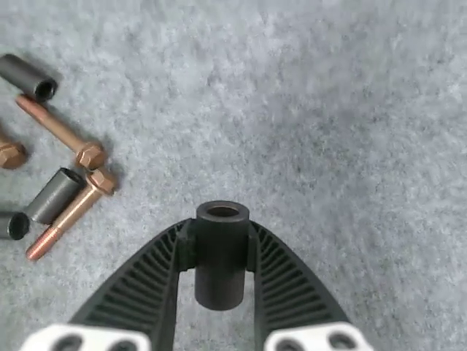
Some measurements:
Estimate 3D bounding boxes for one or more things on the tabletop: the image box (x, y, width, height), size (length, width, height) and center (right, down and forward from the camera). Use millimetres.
1. copper hex bolt: [26, 167, 91, 93]; [76, 16, 18]; [-104, 26, 213] mm
2. copper hex bolt: [16, 94, 91, 76]; [75, 17, 16]; [-116, -29, 220] mm

